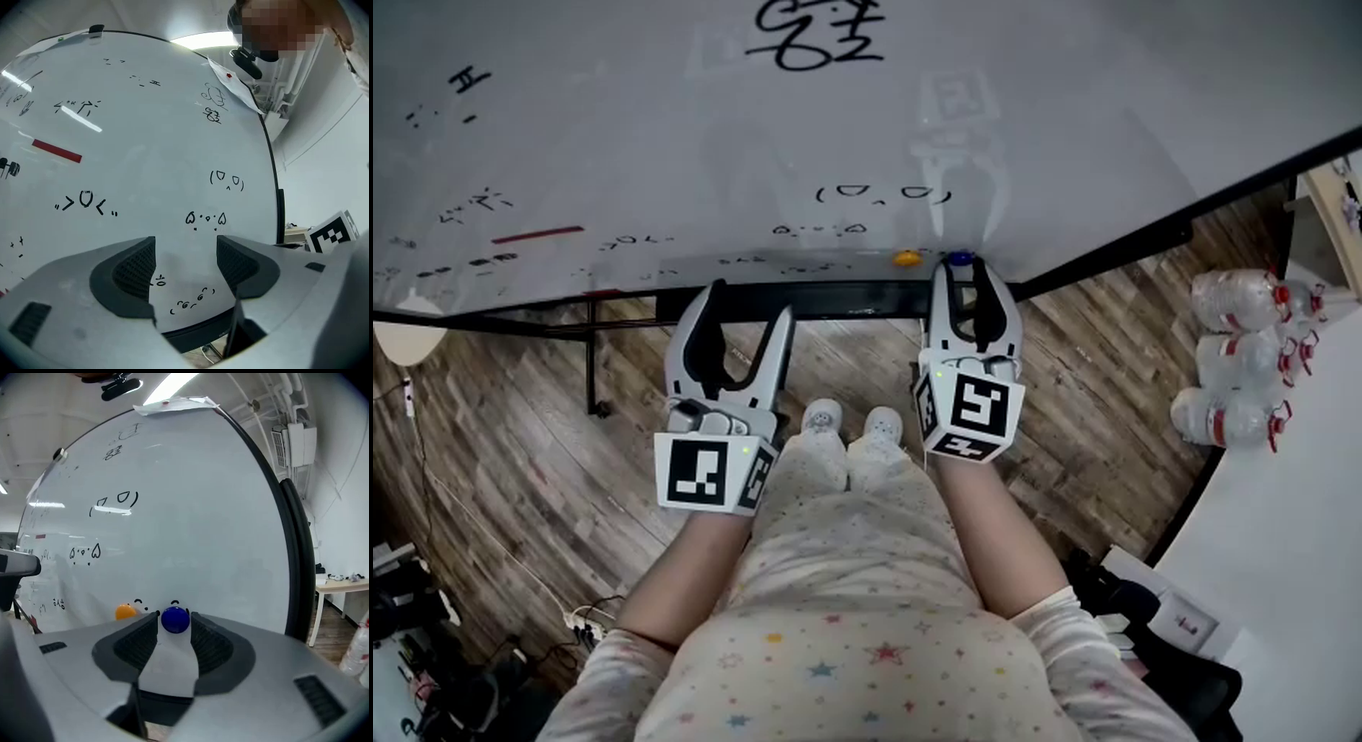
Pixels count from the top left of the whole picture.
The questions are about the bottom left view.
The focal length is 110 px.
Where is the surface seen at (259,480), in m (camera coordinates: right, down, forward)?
(0.107, -0.106, 0.119)

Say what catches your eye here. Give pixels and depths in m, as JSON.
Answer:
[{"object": "blue magnet", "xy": [174, 619], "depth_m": 0.101}, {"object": "orange magnet", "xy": [125, 611], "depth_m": 0.105}]

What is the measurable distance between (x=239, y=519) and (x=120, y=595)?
0.166m

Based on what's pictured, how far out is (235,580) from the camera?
10.6 centimetres

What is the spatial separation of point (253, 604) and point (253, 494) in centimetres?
13.1

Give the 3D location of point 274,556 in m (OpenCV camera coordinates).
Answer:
(0.103, -0.001, 0.106)

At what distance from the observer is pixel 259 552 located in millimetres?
108

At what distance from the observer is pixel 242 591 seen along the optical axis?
0.342 ft

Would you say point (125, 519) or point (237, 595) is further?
point (125, 519)

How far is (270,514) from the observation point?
11.2 centimetres

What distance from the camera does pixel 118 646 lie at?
0.045m

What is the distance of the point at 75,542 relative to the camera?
13.1 centimetres

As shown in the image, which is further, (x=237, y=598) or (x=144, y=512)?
(x=144, y=512)

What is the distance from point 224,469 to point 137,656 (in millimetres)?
229

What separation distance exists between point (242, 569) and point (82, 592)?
21.9 centimetres

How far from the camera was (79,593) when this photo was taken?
0.390 ft

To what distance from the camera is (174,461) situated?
0.133 meters
